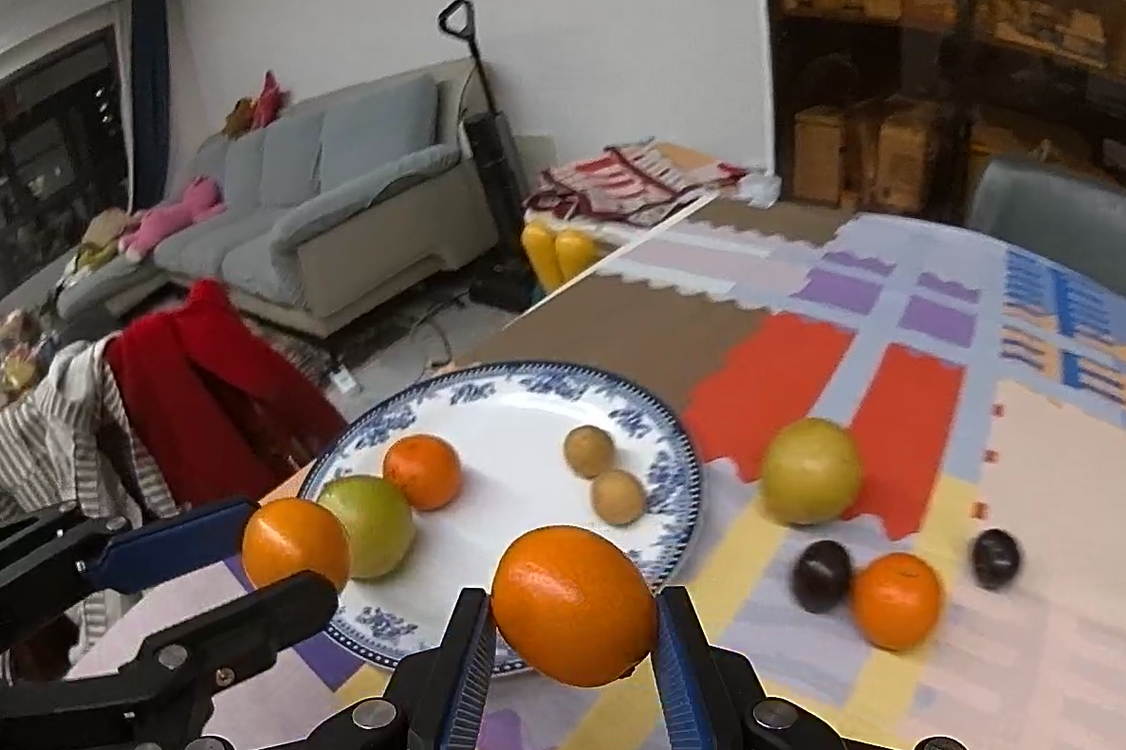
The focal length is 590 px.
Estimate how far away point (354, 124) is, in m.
2.028
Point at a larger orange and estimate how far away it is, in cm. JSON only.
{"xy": [571, 605], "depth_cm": 10.4}
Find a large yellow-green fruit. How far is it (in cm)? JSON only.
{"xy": [813, 476], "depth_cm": 23.9}
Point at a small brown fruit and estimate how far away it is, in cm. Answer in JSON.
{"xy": [618, 498], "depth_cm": 26.6}
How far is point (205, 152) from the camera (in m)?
3.043
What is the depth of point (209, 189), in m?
2.946
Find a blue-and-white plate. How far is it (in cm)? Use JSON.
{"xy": [507, 416], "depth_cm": 34.8}
